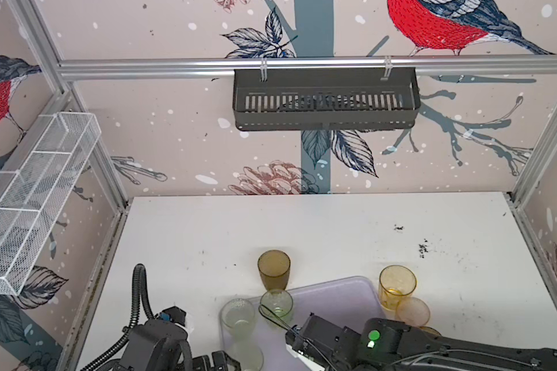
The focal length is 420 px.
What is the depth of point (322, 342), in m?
0.594
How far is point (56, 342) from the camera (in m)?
0.959
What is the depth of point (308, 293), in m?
1.013
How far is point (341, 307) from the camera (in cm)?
98.4
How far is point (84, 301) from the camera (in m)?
1.072
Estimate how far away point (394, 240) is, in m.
1.141
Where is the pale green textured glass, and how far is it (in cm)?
(239, 315), 93.0 cm
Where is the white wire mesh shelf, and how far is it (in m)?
(9, 241), 0.736 m
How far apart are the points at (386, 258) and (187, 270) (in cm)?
51.6
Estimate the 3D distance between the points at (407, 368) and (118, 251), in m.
0.874
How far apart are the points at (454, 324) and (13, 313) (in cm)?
93.8
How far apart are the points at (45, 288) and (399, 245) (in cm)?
86.0
